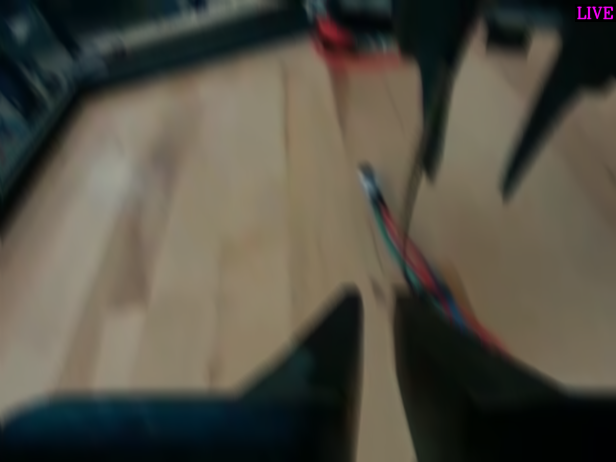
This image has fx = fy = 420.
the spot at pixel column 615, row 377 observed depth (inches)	6.3
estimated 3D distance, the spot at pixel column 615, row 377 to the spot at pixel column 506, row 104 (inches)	8.2
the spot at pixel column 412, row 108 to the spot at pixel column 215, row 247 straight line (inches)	7.3
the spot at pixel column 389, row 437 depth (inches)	6.8
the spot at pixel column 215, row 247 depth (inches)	11.0
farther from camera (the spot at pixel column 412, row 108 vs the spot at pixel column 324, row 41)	spot at pixel column 324, row 41
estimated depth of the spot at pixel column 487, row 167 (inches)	10.3
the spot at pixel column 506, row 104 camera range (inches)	11.7
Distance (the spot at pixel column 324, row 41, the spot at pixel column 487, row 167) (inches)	9.9
